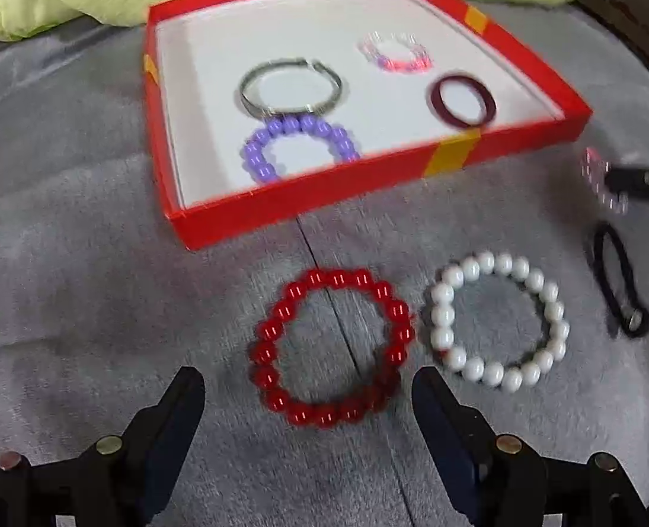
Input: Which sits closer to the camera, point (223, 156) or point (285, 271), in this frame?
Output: point (285, 271)
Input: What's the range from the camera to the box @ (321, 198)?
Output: 0.165 meters
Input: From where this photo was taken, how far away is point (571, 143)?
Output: 0.204 meters
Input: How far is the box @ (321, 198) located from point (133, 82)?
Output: 0.194 meters
